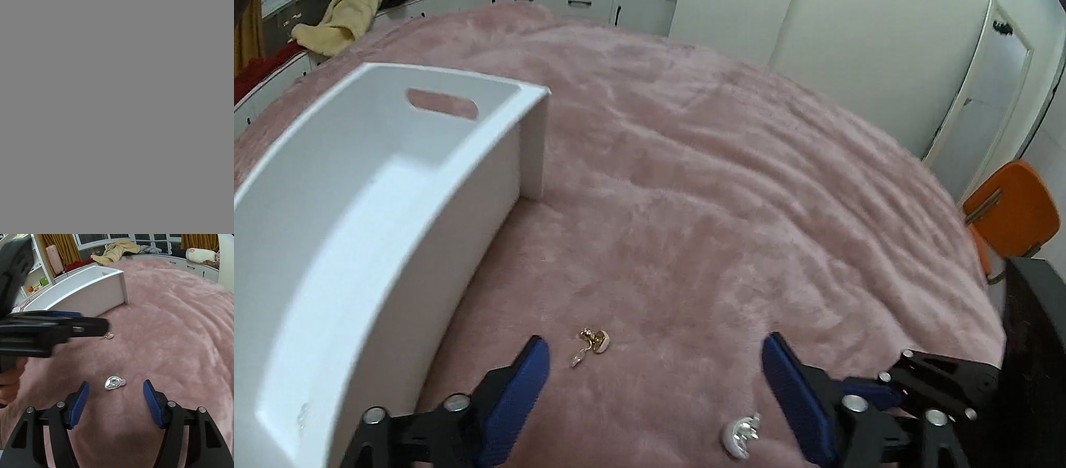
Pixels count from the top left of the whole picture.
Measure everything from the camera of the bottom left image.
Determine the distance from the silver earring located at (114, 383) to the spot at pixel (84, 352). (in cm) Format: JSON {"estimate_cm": 9.0}
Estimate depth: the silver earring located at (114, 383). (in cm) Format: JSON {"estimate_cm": 15.0}
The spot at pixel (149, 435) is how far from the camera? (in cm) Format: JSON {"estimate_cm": 9.3}
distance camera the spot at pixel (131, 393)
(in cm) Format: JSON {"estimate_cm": 13.6}
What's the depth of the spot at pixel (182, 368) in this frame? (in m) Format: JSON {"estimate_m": 0.138}
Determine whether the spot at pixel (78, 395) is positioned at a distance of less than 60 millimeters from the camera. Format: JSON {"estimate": false}
